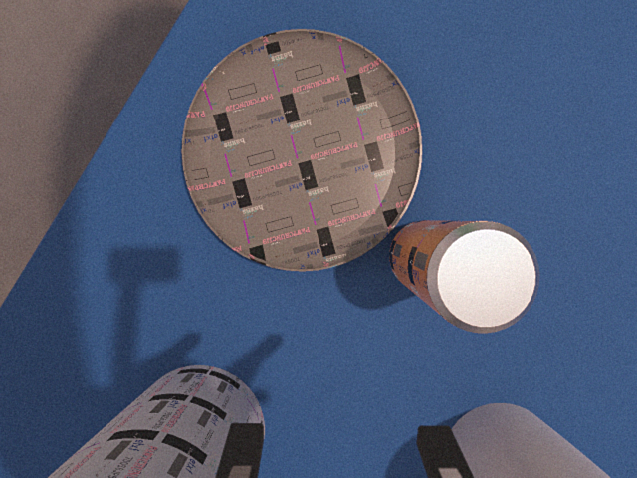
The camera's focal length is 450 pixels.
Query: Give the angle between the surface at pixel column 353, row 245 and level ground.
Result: Approximately 34°.
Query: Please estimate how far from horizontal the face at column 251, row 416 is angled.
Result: Approximately 89°.
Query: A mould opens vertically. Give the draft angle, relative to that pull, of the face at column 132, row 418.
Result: Approximately 1°.
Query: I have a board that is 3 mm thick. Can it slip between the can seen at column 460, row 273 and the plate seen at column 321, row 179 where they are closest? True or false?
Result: True.
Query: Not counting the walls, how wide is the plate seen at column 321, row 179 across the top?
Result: Approximately 169 mm.
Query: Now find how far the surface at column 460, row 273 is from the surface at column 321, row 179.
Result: Approximately 155 mm.
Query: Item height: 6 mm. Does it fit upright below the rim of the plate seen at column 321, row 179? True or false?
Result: True.
